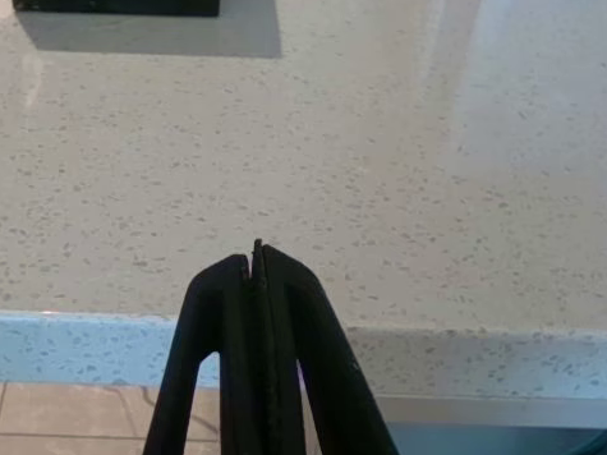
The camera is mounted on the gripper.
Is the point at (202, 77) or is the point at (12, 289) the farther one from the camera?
point at (202, 77)
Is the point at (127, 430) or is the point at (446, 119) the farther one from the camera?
point at (127, 430)
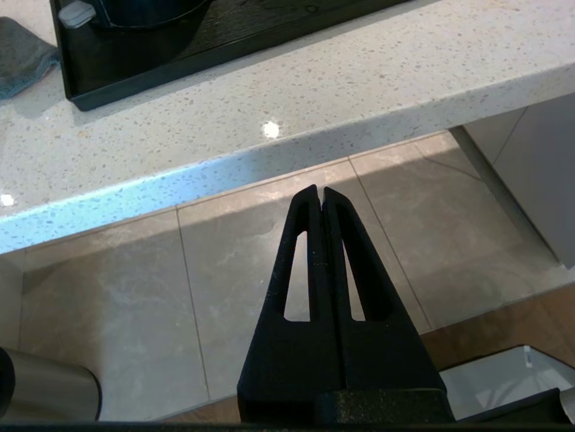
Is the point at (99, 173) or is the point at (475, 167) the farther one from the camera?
point at (475, 167)
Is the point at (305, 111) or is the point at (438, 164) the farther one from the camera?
point at (438, 164)
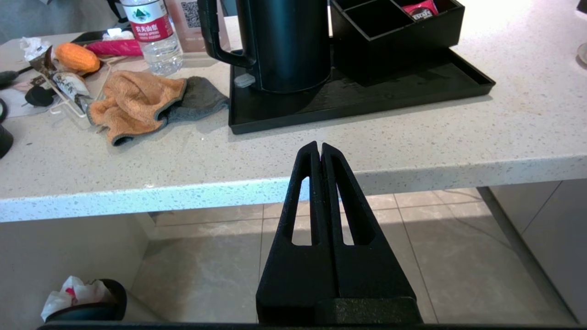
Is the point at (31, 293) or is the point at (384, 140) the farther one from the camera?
point at (31, 293)
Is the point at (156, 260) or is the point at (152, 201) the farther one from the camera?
point at (156, 260)
